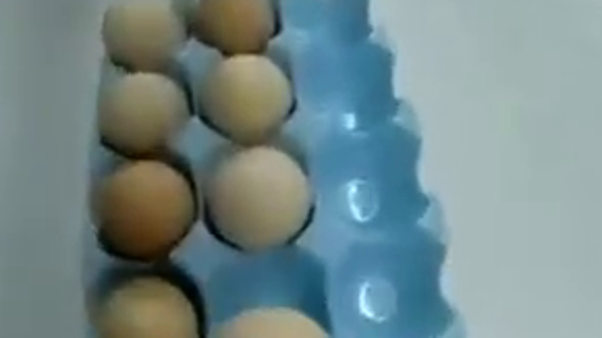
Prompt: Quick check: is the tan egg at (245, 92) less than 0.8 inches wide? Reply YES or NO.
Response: NO

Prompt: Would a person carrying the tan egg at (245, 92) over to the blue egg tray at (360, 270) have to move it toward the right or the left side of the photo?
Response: Right

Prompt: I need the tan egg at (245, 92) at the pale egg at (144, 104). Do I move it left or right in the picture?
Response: Left

